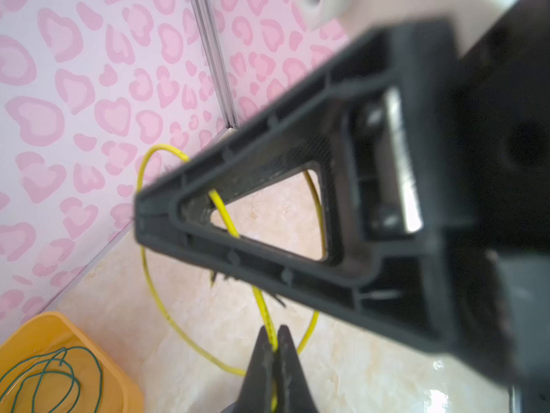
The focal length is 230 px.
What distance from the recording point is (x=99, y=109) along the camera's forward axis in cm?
44.0

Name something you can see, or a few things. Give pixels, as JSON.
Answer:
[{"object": "yellow cable", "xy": [266, 315]}]

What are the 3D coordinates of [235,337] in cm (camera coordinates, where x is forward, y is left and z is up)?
(38.0, 6.6, -20.1)

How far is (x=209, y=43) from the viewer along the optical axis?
589 millimetres

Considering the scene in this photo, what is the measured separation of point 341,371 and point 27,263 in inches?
22.26

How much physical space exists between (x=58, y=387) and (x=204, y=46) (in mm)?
709

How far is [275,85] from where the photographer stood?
0.618 metres

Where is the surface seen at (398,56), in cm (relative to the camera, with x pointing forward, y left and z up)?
(4.8, -2.6, 2.9)

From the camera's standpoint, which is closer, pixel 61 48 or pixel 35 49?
pixel 35 49

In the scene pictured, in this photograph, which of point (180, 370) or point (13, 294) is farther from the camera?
point (13, 294)

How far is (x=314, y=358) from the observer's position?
35.3 centimetres

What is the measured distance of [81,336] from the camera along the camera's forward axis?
0.336 metres

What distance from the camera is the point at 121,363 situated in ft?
1.217

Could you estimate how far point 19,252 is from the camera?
0.399 meters

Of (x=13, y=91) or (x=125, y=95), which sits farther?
(x=125, y=95)

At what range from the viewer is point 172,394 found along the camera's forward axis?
34.2 centimetres

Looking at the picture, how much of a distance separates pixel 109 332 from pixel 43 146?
31.7cm

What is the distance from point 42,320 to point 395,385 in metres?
0.544
